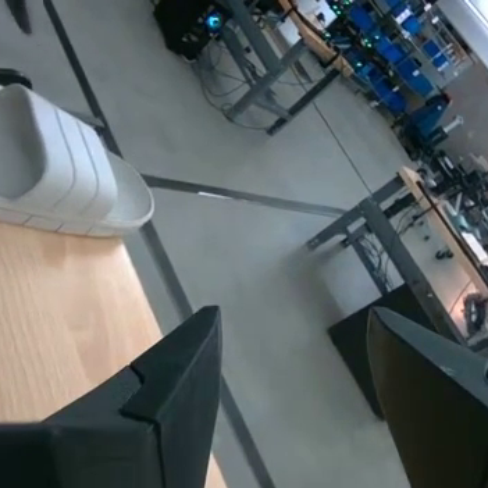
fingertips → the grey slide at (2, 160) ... 0.305 meters
